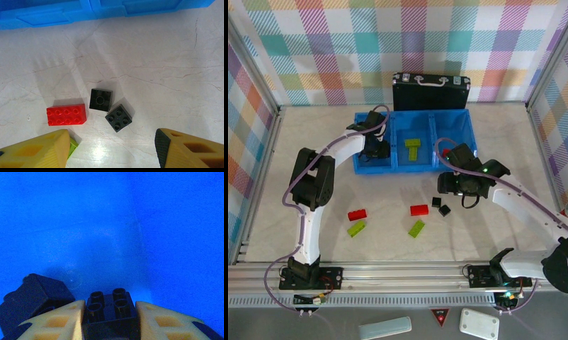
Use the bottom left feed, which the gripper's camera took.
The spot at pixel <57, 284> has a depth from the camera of 9.3 centimetres.
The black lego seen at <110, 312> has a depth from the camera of 8.5 centimetres.
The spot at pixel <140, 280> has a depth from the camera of 11.9 centimetres.
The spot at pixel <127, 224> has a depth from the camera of 11.5 centimetres.
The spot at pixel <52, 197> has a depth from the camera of 10.5 centimetres.
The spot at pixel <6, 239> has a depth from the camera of 10.3 centimetres.
